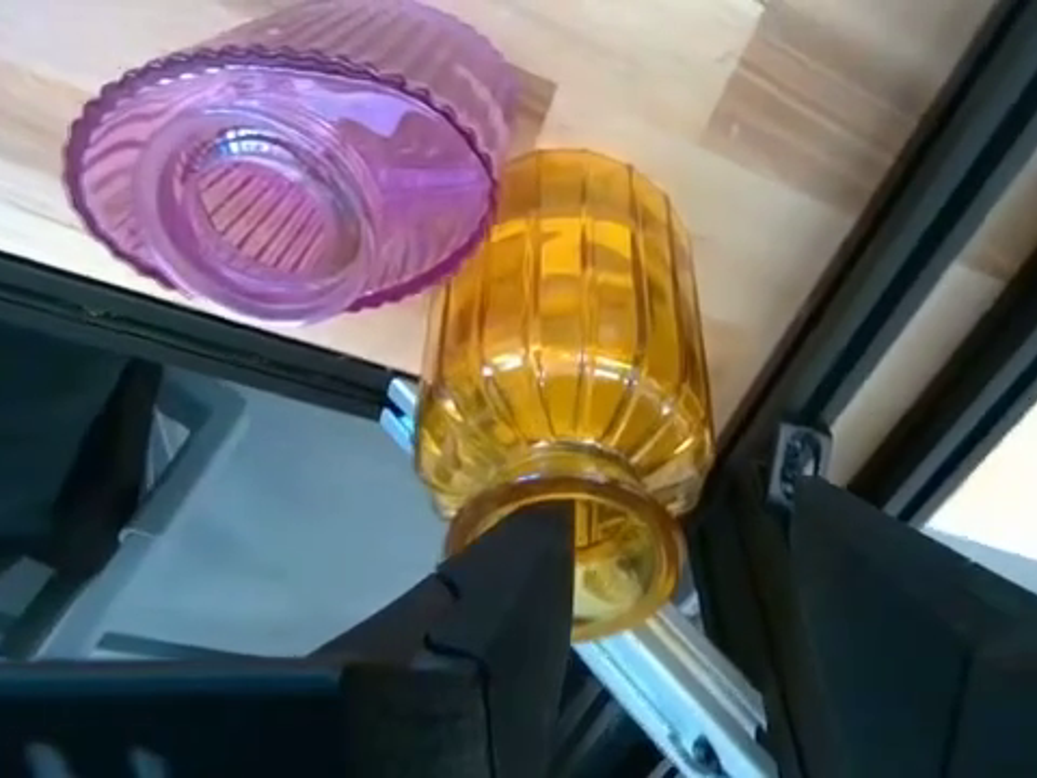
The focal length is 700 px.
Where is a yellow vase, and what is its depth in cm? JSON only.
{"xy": [560, 344], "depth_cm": 11.4}
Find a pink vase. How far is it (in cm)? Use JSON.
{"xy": [284, 184], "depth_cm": 11.0}
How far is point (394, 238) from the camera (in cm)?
11.5
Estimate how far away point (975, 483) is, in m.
0.27
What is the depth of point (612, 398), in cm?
11.3
